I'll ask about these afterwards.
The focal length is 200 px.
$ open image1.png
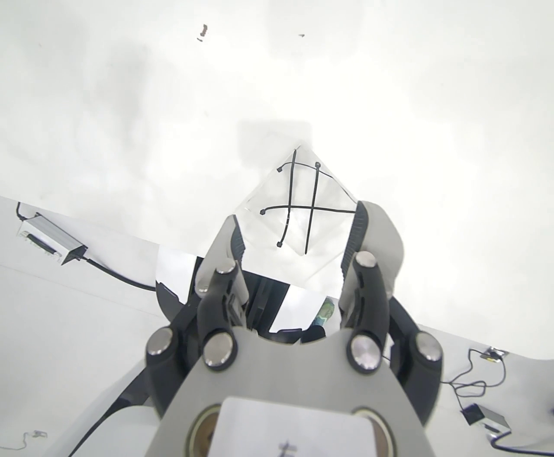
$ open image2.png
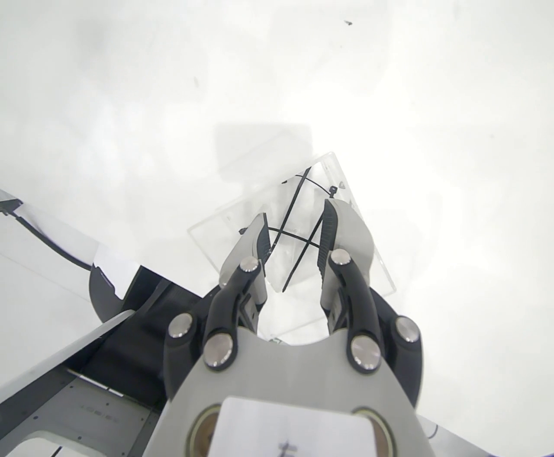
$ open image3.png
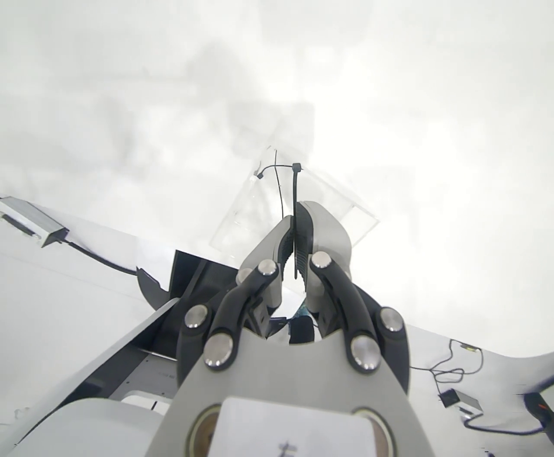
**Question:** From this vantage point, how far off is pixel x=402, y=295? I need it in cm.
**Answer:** 21.8 cm.

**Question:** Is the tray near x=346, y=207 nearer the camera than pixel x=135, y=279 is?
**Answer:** Yes.

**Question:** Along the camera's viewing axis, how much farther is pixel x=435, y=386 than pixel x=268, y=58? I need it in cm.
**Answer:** 123.1 cm.

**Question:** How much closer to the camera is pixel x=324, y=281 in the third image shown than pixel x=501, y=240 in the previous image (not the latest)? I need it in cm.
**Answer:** 7.1 cm.

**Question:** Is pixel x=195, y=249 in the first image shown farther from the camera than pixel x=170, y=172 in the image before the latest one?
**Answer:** Yes.

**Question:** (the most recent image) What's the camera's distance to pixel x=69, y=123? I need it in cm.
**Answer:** 16.1 cm.

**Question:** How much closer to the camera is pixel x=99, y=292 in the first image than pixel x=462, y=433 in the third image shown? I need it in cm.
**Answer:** 41.0 cm.

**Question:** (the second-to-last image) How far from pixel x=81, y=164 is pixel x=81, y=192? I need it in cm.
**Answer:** 2.2 cm.

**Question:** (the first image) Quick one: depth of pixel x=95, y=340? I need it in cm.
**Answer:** 133.0 cm.

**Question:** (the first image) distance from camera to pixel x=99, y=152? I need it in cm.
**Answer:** 19.2 cm.

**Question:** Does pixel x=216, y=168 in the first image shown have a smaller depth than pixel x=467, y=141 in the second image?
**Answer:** No.

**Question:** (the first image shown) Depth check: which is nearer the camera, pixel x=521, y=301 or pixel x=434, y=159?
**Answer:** Pixel x=434, y=159.

